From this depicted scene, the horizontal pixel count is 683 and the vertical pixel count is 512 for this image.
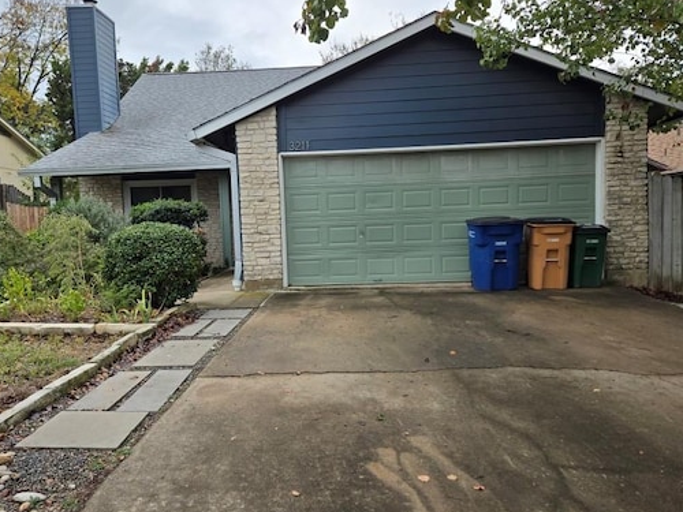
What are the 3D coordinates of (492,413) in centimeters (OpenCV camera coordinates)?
(98, 102, 338)

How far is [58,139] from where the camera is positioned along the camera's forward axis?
24447 mm

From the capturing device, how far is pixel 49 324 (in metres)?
5.56

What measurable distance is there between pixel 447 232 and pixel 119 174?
25.8 ft

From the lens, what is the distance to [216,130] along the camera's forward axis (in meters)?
8.37

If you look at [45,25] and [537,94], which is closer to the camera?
[537,94]

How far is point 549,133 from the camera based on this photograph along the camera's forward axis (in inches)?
326

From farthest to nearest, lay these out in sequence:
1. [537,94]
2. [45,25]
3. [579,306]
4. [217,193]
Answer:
[45,25], [217,193], [537,94], [579,306]

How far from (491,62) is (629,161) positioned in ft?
9.39

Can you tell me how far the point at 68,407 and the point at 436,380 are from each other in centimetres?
273

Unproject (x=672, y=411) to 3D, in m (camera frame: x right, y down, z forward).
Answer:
(2.14, 1.01, 3.44)

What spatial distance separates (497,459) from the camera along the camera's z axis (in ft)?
9.08

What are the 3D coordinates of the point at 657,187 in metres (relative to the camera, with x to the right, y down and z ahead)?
(4.82, -1.04, 8.12)

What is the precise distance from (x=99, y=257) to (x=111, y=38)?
1065 cm

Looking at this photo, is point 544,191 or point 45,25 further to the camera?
point 45,25

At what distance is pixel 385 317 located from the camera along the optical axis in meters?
6.24

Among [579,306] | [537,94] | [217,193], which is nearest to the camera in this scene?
[579,306]

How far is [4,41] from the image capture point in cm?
2256

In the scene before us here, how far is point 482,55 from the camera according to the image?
318 inches

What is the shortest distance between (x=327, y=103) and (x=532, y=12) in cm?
319

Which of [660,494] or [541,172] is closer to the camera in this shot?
[660,494]

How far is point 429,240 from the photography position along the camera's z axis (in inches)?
337

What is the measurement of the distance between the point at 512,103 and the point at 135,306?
642 centimetres
